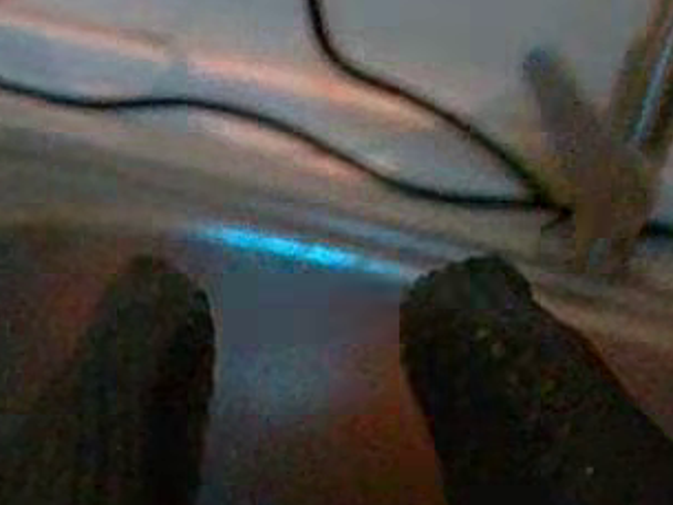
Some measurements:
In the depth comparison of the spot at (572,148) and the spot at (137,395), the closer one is the spot at (137,395).
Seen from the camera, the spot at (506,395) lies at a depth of 7.9 cm.
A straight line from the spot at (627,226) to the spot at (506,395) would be 26.0 cm long.
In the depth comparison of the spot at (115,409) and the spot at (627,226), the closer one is the spot at (115,409).
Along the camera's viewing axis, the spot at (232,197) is 34.8 cm out.
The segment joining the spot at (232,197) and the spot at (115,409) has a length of 28.1 cm.
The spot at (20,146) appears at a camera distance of 35.5 cm.
